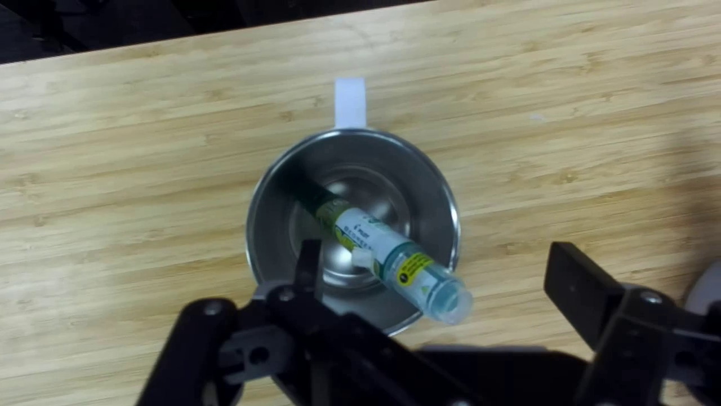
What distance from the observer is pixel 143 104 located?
260mm

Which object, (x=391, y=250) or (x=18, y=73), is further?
(x=18, y=73)

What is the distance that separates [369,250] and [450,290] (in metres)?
0.041

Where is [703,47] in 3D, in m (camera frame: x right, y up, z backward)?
(0.226, 0.104, -0.272)

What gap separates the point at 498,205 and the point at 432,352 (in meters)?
0.189

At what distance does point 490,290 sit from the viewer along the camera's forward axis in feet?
0.867

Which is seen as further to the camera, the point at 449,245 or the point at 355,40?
the point at 355,40

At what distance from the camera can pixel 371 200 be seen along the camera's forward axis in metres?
0.246

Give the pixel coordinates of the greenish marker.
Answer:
[383, 245]

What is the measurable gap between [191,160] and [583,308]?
227mm

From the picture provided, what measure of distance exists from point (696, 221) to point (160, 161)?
0.346 m

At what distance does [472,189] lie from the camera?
0.265m

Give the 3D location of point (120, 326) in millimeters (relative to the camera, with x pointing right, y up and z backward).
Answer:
(-148, -75, -256)

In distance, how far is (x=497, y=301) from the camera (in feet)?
0.866

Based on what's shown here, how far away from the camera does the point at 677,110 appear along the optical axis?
0.888ft

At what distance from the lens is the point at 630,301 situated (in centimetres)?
11.3

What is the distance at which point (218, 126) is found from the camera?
0.855 feet
